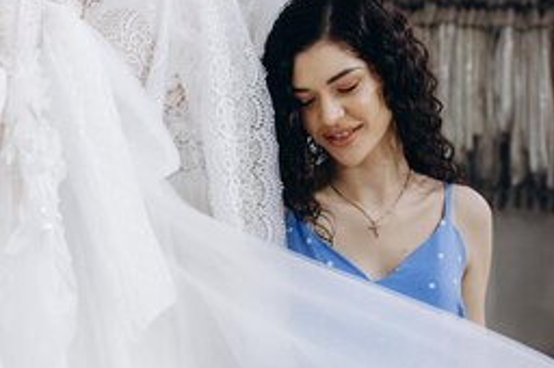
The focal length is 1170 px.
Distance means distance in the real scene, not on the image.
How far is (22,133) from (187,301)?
0.39 m

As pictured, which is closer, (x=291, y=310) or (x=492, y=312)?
(x=291, y=310)

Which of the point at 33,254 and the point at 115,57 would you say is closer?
the point at 33,254

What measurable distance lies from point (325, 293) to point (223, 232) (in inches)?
7.3

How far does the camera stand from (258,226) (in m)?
1.72

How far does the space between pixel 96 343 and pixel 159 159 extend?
0.92 ft

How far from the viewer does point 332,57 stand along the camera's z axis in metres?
1.84

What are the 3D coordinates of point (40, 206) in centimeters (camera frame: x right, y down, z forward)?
(-25, 2, 122)

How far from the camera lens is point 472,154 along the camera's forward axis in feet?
18.8

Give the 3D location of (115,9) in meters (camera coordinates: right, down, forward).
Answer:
(-0.23, -0.25, 1.70)

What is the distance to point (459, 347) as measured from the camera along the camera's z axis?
1.69m

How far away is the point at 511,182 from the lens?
5.69 m

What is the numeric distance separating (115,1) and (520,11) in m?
4.27

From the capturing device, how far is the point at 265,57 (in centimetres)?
193

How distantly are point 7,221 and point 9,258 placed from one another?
4cm

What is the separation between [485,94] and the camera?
18.6ft

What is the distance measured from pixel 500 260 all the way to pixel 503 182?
2.09 ft

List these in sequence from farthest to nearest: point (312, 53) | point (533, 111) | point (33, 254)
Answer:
point (533, 111)
point (312, 53)
point (33, 254)

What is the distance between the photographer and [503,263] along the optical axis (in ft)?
20.5

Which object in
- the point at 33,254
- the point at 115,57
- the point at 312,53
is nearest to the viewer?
the point at 33,254

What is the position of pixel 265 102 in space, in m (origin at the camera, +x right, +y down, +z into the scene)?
(-0.02, -0.12, 1.77)

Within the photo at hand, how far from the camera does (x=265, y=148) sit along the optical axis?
1.75 m

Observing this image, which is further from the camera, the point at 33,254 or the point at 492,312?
the point at 492,312
